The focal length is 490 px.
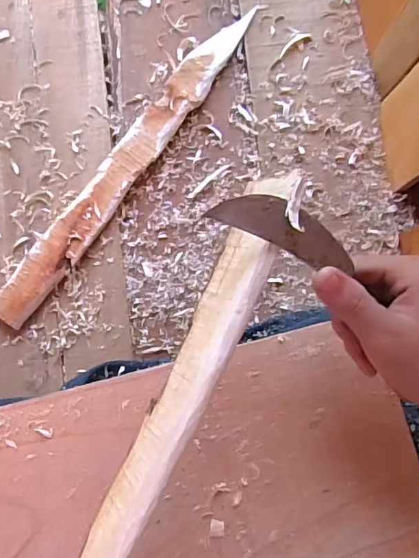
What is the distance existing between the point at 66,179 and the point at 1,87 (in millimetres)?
146

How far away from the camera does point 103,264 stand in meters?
0.588

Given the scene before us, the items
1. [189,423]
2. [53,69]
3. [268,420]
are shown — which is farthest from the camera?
[53,69]

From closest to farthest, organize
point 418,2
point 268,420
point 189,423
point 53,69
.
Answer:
point 189,423, point 268,420, point 418,2, point 53,69

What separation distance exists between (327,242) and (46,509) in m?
0.251

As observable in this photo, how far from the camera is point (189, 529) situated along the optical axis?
335mm

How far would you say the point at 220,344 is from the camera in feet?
0.810

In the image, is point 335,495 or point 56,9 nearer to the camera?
point 335,495

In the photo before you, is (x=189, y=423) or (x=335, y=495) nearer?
(x=189, y=423)

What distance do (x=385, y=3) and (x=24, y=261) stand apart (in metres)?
0.519

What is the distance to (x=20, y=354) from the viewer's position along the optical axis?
1.843 feet

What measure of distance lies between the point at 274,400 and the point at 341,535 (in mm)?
108

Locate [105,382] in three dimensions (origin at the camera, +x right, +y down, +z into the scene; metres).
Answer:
(-0.074, 0.074, 0.343)

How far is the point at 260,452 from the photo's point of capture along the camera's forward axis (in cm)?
35.7

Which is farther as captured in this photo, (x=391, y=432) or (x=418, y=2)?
(x=418, y=2)

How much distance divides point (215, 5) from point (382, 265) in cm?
51.7

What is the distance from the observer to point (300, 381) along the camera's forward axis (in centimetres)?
37.3

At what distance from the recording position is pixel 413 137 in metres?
0.591

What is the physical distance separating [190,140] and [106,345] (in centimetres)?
27.6

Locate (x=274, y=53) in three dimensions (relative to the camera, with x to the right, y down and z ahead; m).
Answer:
(0.080, -0.286, 0.663)

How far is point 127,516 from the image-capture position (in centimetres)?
23.9

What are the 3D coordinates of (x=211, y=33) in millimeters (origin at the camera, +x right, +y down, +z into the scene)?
(0, -312, 658)

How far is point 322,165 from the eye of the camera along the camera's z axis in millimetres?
638
